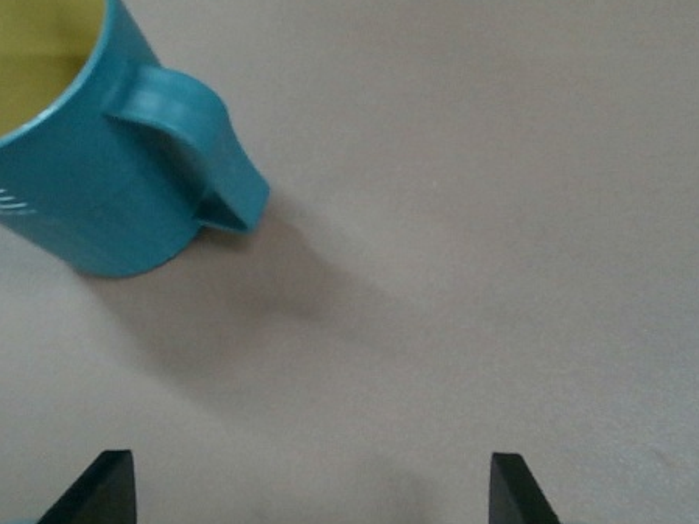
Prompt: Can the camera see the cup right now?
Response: Yes.

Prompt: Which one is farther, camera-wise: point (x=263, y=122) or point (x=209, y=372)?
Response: point (x=263, y=122)

